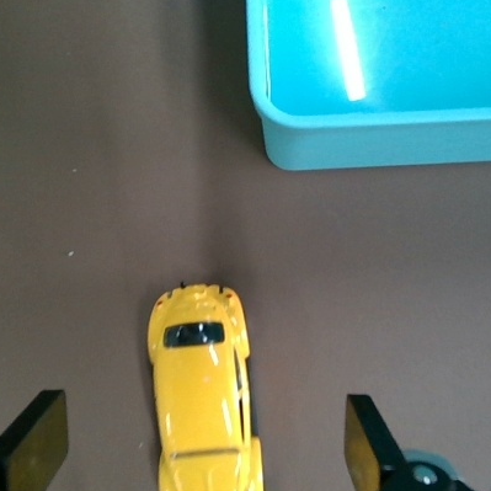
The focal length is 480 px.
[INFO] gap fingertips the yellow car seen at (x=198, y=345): 4.4 cm.
